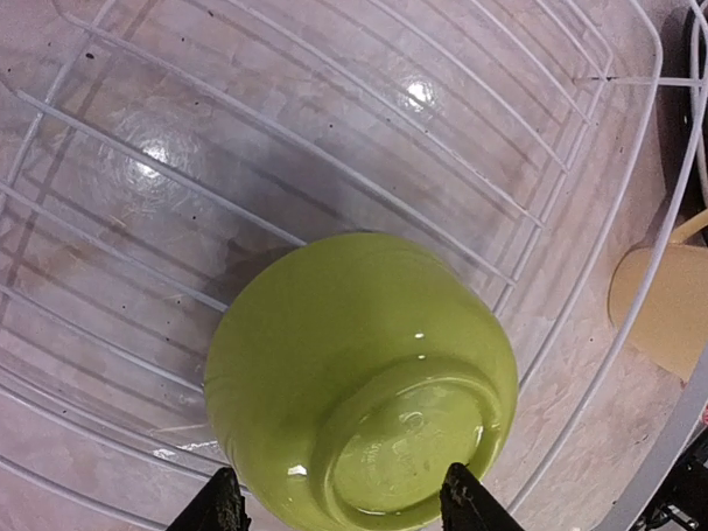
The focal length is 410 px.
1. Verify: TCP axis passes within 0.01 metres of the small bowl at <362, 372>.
no
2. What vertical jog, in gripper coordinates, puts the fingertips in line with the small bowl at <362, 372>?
up: 0.024 metres
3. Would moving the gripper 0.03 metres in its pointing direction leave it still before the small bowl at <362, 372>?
no
